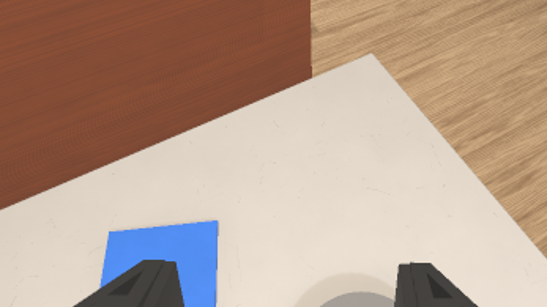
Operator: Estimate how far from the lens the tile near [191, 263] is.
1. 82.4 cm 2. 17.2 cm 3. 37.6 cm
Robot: 3
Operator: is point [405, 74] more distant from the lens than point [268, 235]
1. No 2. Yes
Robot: 2
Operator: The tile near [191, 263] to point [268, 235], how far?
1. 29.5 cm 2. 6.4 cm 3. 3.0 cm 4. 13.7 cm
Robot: 2
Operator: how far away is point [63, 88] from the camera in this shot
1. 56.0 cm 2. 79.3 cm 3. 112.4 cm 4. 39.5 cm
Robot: 1
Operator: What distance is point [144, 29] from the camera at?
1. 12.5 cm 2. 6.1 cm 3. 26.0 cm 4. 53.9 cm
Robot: 4
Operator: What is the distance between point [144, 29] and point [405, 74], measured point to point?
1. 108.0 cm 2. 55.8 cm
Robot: 1
